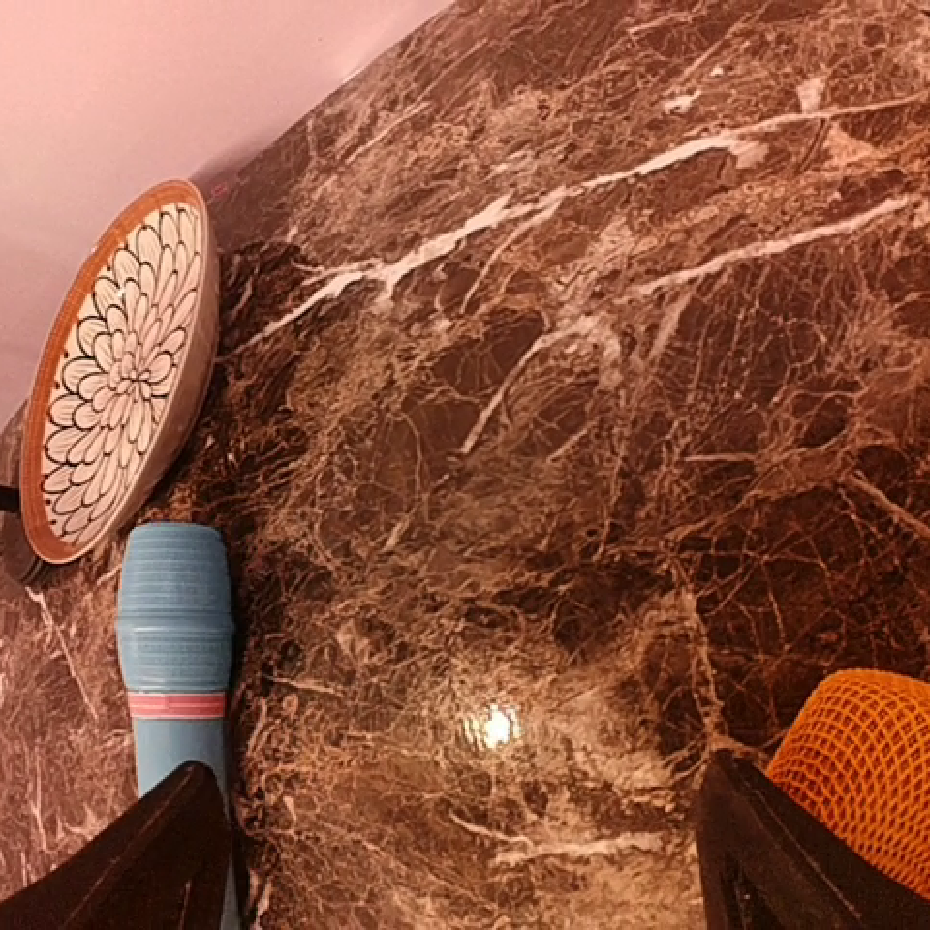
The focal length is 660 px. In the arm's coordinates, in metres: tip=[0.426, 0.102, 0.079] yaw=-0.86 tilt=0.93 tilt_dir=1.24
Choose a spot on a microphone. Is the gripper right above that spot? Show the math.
Microphone: pixel (175, 619)
Spot straight below the gripper: (622, 755)
Offset right in the image ≈ -0.147 m
Offset up in the image ≈ 0.037 m
Image right, in the arm's axes = (cos(yaw), sin(yaw)) = (cos(-0.86), sin(-0.86)) = (0.652, -0.758)
Image up, in the arm's axes = (-sin(yaw), cos(yaw)) = (0.758, 0.652)
Move = offset right * image right + offset up * image up = -0.147 * (0.652, -0.758) + 0.037 * (0.758, 0.652) = (-0.068, 0.136) m
Target = tip + move = (0.426, 0.102) + (-0.068, 0.136) = (0.358, 0.238) m
Distance to move = sqrt((-0.068)^2 + 0.136^2) = 0.152 m
Lined up (within 0.02 m)? 0.152 >= 0.02, so no
